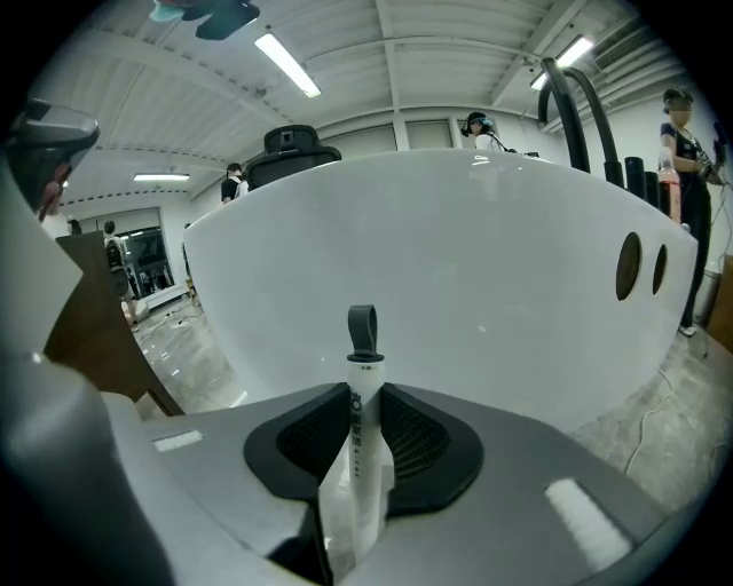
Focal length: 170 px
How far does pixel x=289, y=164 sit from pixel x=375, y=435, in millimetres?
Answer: 1043 millimetres
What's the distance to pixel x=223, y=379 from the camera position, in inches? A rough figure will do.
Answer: 26 inches
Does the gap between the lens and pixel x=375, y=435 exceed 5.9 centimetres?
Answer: yes
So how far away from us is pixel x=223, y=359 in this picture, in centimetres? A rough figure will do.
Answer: 78 centimetres
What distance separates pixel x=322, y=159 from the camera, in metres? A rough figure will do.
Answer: 0.73 metres
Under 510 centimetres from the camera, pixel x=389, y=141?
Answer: yes
